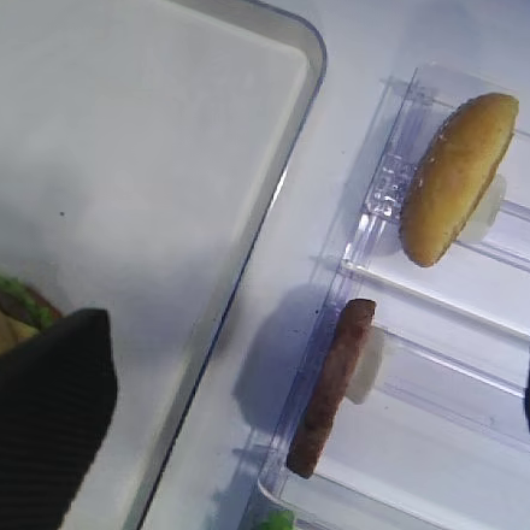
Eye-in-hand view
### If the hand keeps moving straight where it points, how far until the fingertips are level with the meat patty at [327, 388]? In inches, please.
4.4

